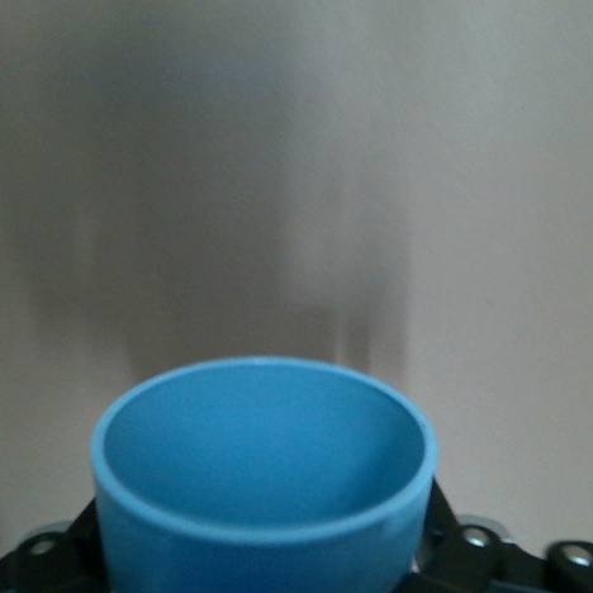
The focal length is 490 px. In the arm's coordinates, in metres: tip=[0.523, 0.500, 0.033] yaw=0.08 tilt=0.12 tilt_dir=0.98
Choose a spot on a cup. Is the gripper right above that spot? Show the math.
Cup: at (264, 483)
Going straight down, the gripper lands at: (274, 484)
Error right in the picture ≈ -0.004 m
Error up in the picture ≈ 0.004 m
Picture right, in the arm's axes = (cos(yaw), sin(yaw)) = (cos(0.08), sin(0.08)) = (0.997, 0.080)
Picture up, in the arm's axes = (-sin(yaw), cos(yaw)) = (-0.080, 0.997)
Move = error right * picture right + error up * picture up = -0.004 * (0.997, 0.080) + 0.004 * (-0.080, 0.997) = (-0.004, 0.004) m
Goal = tip + move = (0.523, 0.500) + (-0.004, 0.004) = (0.519, 0.504) m
Distance to move = sqrt((-0.004)^2 + 0.004^2) = 0.006 m
Lined up (within 0.02 m)? 0.006 < 0.02, so yes
